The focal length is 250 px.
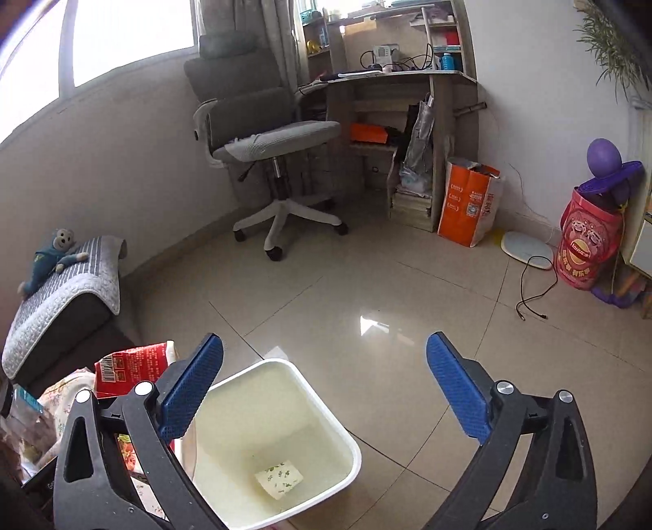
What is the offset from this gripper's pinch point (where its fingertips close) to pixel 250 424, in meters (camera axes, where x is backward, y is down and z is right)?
(-0.238, 0.241, -0.135)

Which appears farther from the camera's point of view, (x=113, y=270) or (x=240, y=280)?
(x=240, y=280)

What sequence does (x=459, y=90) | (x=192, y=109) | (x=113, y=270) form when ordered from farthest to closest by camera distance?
(x=192, y=109) > (x=459, y=90) > (x=113, y=270)

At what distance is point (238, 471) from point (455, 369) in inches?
18.88

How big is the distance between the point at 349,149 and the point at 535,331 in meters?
1.26

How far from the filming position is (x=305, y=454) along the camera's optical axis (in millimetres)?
370

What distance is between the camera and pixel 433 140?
811mm

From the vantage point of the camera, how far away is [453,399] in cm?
7.7

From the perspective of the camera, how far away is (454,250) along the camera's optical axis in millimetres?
926

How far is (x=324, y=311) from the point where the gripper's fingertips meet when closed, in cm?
65.5

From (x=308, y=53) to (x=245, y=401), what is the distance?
178.0cm

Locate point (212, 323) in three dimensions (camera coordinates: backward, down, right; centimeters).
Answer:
(-78.9, 19.5, -39.2)

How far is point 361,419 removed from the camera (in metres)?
0.49

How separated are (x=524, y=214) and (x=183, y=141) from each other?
5.469 feet

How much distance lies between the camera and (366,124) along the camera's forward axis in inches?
47.41

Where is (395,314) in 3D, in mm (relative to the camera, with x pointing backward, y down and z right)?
(-726, 144, 208)

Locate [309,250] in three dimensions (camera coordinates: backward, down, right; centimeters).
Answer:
(-106.0, -6.9, -7.2)

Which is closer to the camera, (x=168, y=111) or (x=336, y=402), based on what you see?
(x=336, y=402)

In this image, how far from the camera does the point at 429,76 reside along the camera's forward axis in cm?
69.2

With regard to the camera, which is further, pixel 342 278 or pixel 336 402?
pixel 342 278

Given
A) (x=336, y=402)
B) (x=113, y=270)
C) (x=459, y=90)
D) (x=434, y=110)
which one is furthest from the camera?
(x=459, y=90)

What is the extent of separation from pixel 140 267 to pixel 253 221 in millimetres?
653

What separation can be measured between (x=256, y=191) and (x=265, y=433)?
3.949 feet

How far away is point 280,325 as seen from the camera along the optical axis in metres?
0.75

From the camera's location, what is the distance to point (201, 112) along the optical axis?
73.3cm

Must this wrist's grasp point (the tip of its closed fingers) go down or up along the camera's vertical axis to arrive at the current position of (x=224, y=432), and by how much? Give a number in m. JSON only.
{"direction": "down", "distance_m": 0.253}

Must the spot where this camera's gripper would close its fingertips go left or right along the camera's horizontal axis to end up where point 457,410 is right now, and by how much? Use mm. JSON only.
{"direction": "right", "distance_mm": 47}
